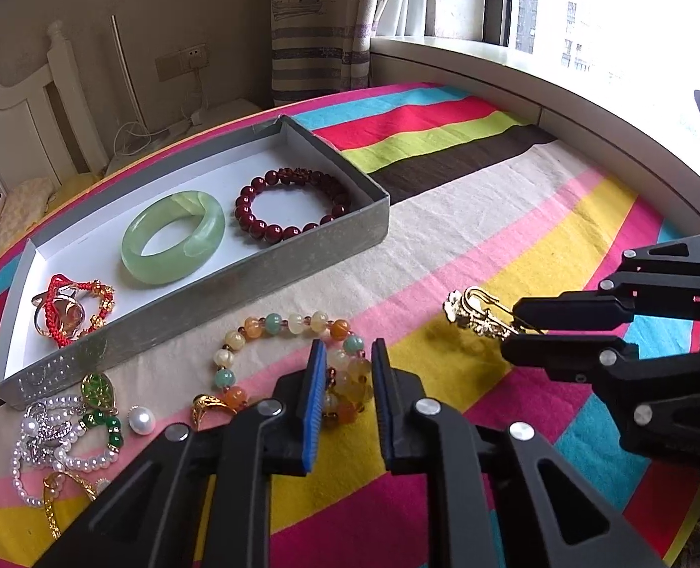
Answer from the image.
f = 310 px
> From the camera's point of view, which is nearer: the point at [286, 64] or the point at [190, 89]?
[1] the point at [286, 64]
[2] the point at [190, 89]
1
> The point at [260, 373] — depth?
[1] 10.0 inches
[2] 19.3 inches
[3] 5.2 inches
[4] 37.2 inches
3
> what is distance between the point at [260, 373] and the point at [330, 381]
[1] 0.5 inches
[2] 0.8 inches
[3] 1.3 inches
3
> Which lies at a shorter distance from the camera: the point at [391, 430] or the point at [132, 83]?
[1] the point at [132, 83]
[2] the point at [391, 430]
2
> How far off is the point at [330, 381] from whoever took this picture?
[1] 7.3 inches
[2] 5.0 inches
2
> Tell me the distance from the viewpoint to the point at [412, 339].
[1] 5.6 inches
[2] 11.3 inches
1
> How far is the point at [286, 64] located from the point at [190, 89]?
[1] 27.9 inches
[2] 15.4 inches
2
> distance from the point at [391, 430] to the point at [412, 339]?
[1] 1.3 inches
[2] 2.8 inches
2
